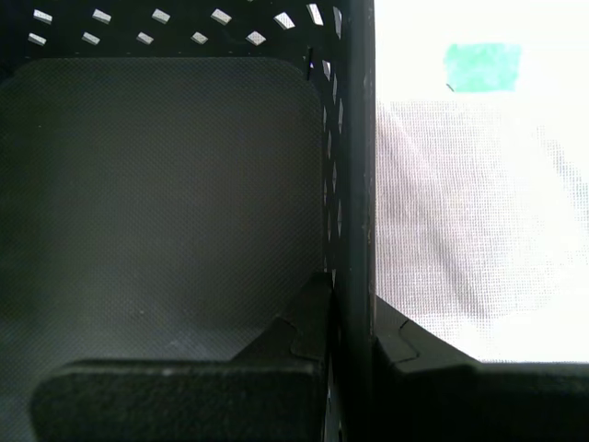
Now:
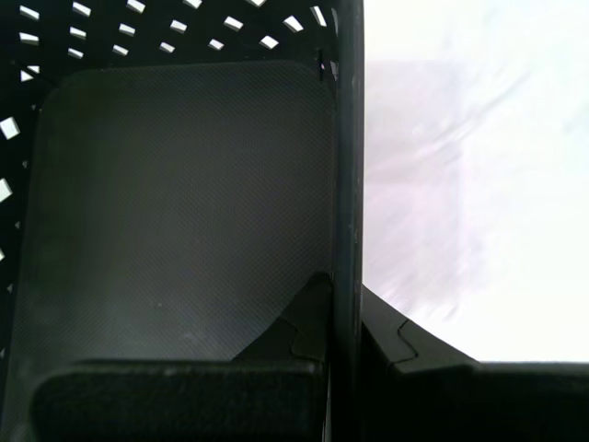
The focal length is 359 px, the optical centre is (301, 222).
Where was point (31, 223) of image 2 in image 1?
out of view
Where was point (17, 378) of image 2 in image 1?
out of view
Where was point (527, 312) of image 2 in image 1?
out of view
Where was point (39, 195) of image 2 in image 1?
out of view
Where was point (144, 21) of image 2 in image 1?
moved
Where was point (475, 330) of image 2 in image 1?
out of view
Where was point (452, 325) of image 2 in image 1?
out of view
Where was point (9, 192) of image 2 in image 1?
out of view
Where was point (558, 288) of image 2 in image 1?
out of view
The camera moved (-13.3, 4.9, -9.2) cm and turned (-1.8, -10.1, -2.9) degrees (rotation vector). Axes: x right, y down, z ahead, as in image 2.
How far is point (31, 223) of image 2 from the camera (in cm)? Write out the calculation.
In image 1: out of view, so can't triangulate
Depth by eye ≈ 16.8 cm
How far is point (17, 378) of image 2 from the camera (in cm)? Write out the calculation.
In image 1: out of view, so can't triangulate
Depth by eye ≈ 16.1 cm
